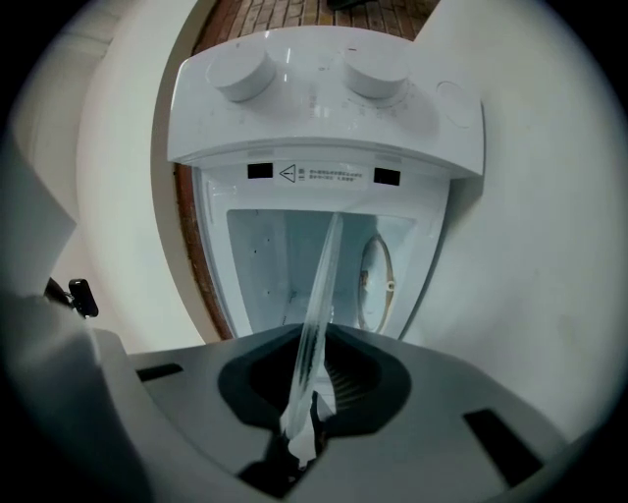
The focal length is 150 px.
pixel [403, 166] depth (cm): 10
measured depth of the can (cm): can't see any can
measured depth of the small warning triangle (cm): 11
